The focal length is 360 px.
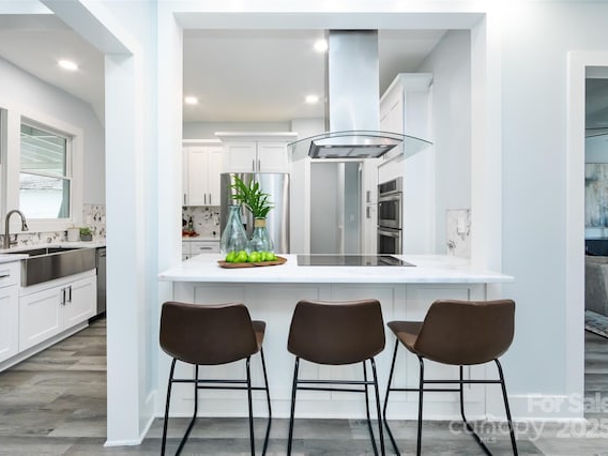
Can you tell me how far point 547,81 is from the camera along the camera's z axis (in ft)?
7.00

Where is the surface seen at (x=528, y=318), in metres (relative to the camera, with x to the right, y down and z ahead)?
(1.32, 0.53, 2.14)

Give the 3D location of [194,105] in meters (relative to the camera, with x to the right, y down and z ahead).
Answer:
(-1.46, -1.62, 4.68)

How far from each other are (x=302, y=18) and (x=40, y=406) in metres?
2.91

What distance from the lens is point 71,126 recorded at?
4.35 meters

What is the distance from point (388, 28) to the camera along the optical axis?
2250 millimetres

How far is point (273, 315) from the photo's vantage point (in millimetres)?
2098

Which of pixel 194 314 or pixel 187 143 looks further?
pixel 187 143

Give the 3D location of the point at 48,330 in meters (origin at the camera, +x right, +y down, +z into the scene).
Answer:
(-2.30, 0.92, 3.14)

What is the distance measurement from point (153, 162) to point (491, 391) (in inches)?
94.1

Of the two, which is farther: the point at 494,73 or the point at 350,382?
the point at 494,73

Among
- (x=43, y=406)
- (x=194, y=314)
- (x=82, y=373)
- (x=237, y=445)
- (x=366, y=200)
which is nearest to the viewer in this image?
(x=194, y=314)

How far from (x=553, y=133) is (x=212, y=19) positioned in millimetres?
2133

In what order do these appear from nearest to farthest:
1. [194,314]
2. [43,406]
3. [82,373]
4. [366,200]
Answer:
[194,314] → [43,406] → [82,373] → [366,200]

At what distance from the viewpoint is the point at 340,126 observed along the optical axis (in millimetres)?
2443

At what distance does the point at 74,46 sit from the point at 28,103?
114 cm

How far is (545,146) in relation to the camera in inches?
83.9

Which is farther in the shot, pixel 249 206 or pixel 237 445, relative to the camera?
pixel 249 206

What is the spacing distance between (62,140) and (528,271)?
5.11 metres

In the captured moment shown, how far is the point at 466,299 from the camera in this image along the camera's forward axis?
2.08 m

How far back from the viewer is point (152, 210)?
208cm

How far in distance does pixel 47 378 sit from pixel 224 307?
2.06 metres

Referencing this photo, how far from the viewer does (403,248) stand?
3177 millimetres
